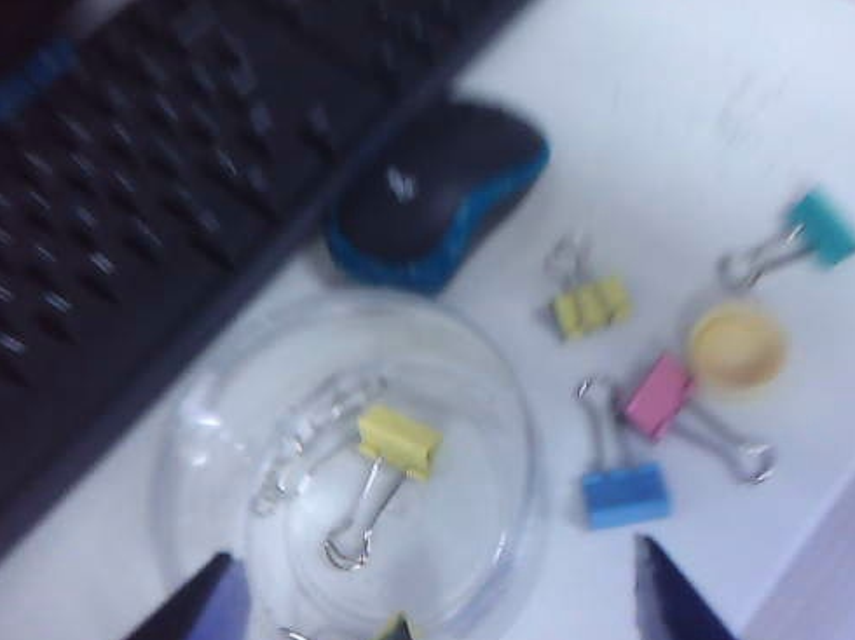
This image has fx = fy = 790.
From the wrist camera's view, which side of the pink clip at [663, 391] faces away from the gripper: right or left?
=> right
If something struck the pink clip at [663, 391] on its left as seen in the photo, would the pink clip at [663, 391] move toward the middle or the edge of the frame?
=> the edge
